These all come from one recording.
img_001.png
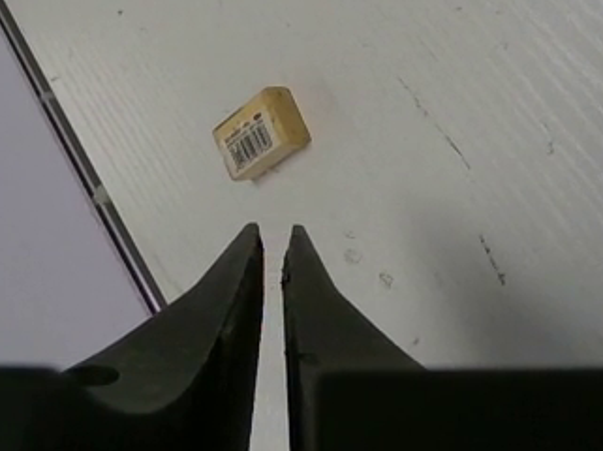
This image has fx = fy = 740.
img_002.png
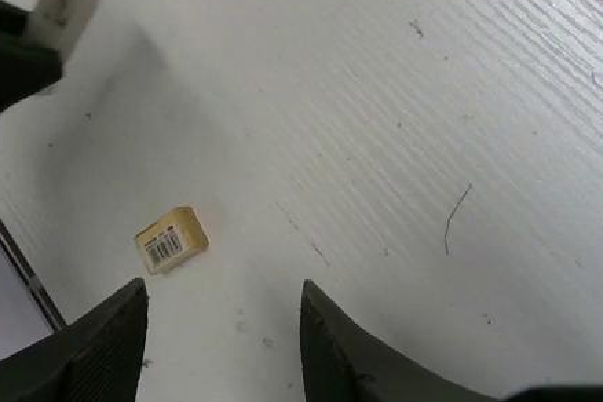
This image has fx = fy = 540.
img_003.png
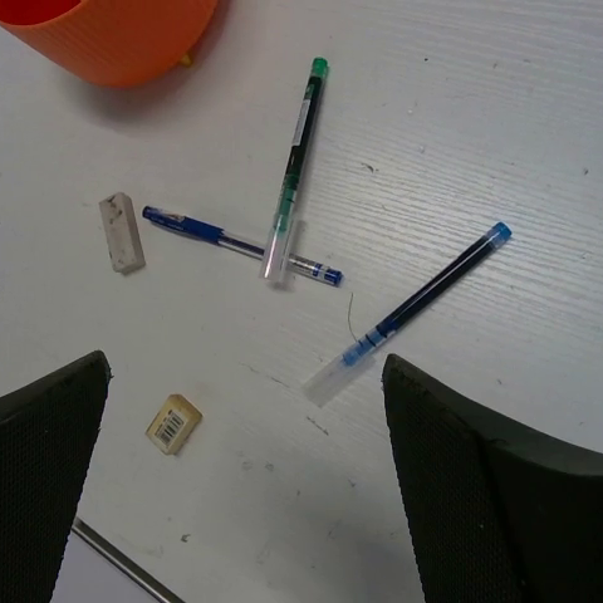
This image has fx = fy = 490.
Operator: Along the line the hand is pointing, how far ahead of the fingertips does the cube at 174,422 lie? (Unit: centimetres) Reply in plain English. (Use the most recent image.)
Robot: Something like 5.9cm.
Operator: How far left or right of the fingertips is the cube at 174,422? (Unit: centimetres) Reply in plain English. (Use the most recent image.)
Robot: Should be 5.2cm to the left.
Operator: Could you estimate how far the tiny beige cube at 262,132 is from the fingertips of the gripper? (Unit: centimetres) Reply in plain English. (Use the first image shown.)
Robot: Around 11.4cm, I'd say.
